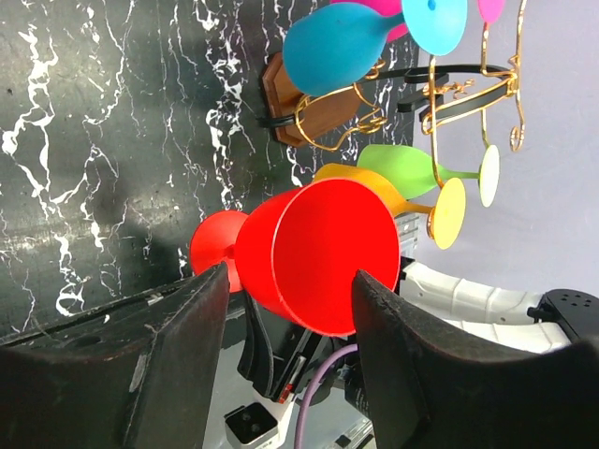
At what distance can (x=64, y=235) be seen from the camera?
37.3cm

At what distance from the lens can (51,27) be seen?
1.092 feet

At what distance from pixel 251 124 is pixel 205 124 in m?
0.07

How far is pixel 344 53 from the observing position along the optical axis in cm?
33.4

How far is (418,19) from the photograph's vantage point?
0.874ft

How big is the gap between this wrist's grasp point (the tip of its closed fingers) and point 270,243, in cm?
3.1

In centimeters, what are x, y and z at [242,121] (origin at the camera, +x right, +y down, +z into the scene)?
(-6.8, -14.5, 50.0)

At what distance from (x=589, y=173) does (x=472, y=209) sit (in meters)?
0.21

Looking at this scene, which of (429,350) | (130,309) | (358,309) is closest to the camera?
(429,350)

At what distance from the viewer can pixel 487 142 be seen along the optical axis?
436 millimetres

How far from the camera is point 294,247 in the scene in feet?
0.81

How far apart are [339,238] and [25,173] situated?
305mm

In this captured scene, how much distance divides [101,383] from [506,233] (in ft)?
2.83

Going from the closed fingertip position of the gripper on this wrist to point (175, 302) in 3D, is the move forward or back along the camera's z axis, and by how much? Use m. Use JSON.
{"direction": "back", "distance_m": 0.049}

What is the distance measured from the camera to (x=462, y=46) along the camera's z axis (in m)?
0.76

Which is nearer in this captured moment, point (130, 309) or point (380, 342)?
point (380, 342)

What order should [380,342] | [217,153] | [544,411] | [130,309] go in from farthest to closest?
[217,153], [130,309], [380,342], [544,411]

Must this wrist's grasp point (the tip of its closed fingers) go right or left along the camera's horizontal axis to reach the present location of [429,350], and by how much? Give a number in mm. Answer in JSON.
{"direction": "right", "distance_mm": 27}

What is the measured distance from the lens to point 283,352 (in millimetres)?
356

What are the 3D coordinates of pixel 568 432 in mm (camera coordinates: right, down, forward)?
(28, 21, 37)

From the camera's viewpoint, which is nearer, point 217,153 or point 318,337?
point 318,337

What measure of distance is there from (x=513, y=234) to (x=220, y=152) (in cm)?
63.1

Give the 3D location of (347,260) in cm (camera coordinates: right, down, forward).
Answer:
(3.5, 2.1, 23.1)

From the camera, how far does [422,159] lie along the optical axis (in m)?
0.48

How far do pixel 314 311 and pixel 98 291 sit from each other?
0.30 m

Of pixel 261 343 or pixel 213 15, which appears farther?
pixel 213 15

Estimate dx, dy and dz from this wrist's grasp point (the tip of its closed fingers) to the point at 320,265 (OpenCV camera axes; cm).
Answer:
(2.0, 0.6, 9.2)
